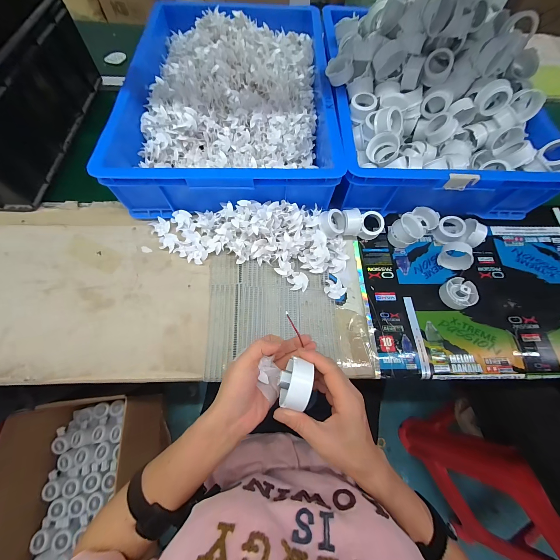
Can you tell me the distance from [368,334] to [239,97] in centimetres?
57.4

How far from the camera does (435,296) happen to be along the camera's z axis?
1.475 ft

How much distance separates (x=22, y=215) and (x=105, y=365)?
36.7 centimetres

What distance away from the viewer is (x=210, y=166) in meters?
0.497

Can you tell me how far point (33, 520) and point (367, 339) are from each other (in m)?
1.132

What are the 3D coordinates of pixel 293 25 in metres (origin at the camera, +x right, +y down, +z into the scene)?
(0.034, -0.653, 0.620)

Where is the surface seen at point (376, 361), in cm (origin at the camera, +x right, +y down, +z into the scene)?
(15.7, 13.3, 39.4)

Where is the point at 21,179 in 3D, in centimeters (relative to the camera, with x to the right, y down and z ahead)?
(-48.8, -19.1, 45.7)

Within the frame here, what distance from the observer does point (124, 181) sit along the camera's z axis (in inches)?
15.63

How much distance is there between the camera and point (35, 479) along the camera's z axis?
74.9 centimetres

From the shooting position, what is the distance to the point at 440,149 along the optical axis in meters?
0.491

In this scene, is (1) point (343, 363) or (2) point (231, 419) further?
(1) point (343, 363)

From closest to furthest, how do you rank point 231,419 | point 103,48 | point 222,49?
point 231,419 < point 222,49 < point 103,48

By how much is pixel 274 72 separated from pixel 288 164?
206mm

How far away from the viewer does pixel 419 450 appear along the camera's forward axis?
885 millimetres

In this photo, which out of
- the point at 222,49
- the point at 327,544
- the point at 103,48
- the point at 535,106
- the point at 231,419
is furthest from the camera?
the point at 103,48

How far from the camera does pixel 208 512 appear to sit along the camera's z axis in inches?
8.26

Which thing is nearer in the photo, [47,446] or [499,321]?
[499,321]

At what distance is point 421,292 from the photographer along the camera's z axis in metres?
0.449

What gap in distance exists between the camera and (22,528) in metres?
0.699

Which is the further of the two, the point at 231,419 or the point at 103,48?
the point at 103,48

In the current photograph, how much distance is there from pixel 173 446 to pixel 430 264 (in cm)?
50.6

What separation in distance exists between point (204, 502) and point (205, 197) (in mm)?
455
